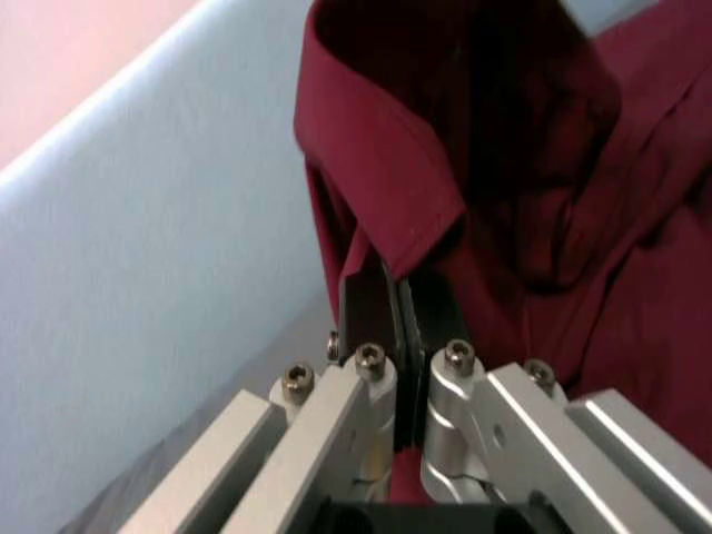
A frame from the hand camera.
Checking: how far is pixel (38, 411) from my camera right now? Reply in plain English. Looks like 528 mm.
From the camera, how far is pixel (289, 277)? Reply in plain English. About 598 mm from the camera.
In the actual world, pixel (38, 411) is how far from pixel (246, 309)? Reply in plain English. Just about 315 mm.
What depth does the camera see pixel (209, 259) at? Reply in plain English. 558 mm or so.
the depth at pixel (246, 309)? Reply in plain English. I'd say 587 mm.
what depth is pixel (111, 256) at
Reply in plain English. Its depth is about 520 mm.
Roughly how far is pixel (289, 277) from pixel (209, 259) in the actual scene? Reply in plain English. About 126 mm, straight-line.
